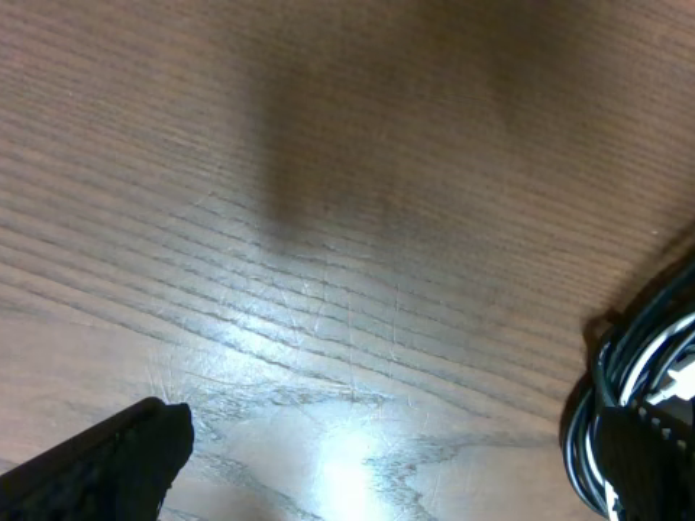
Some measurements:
The along-axis distance from the fingertips to the white plug at x=691, y=377 works out to 7.9cm.
The lateral shift required before the jaws line up with the white plug at x=691, y=377 is 12.0cm right.
